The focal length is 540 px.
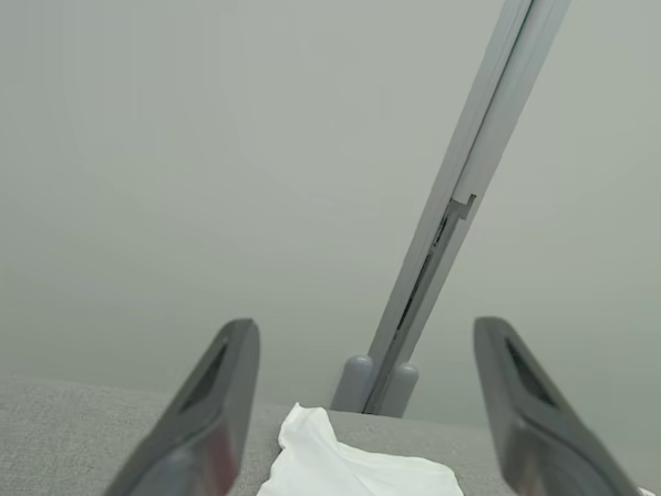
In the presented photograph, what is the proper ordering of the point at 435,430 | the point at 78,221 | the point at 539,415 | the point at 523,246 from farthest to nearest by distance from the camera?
the point at 523,246
the point at 78,221
the point at 435,430
the point at 539,415

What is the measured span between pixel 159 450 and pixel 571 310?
0.80 metres

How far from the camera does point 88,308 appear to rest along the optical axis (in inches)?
26.52

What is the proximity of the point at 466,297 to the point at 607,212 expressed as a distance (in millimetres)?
222

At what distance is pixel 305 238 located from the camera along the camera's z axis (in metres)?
0.68

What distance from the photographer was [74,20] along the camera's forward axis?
1.823 ft

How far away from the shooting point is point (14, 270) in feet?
2.11

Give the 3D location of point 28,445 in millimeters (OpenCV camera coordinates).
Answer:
(-174, 114, 317)

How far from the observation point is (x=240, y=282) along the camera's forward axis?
687 mm

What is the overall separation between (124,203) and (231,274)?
5.67 inches

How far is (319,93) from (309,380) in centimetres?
38.6

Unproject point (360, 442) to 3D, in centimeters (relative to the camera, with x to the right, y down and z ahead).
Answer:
(2.3, 14.8, 40.1)

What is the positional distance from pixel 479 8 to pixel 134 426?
20.93 inches

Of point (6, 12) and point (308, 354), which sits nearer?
point (6, 12)

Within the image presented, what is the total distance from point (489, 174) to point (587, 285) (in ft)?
0.79

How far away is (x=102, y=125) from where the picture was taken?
596 mm

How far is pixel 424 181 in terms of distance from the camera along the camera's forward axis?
665mm

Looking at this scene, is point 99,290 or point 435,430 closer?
point 435,430

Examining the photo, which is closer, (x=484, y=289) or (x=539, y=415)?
(x=539, y=415)

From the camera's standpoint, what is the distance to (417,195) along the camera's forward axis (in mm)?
672

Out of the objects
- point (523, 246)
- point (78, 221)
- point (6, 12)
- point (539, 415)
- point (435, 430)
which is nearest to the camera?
point (539, 415)

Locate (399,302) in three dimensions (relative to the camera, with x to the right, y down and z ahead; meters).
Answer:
(0.094, 0.076, 0.731)

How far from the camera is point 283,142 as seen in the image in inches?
24.66
